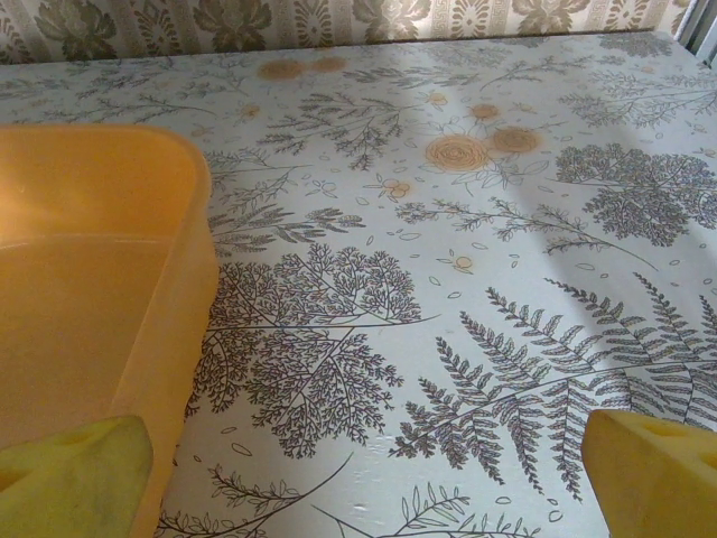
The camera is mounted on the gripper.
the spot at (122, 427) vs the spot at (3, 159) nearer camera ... the spot at (122, 427)
